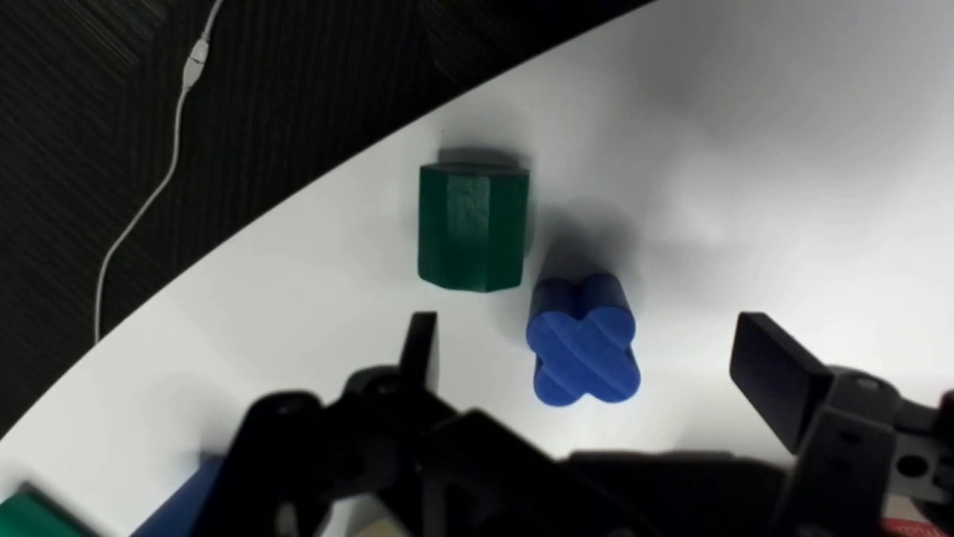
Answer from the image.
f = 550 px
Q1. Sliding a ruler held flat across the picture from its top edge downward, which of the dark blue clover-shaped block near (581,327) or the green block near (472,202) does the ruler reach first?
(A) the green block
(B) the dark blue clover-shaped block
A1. (A) the green block

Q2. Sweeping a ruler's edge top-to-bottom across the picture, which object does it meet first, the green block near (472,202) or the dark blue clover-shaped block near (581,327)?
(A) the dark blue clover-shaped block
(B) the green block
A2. (B) the green block

